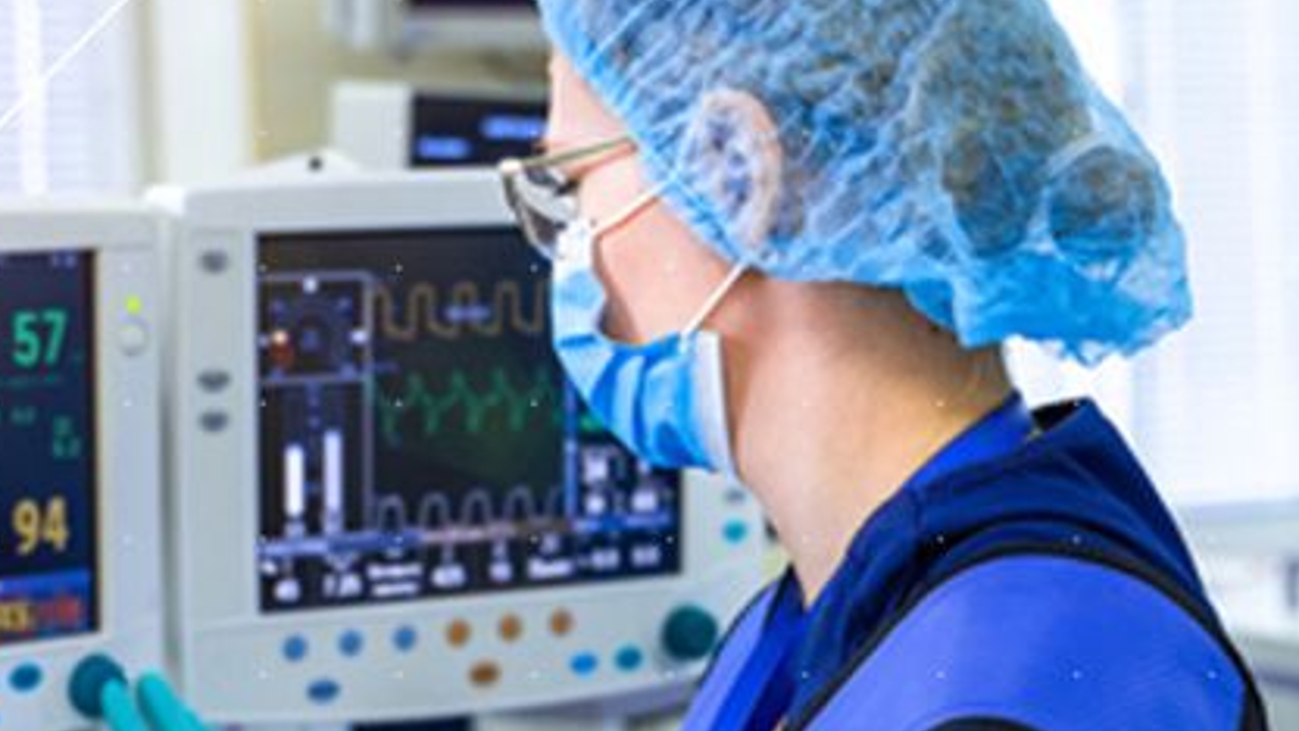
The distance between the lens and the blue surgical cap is 1.63 metres.
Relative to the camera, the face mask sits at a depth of 1.72 metres.
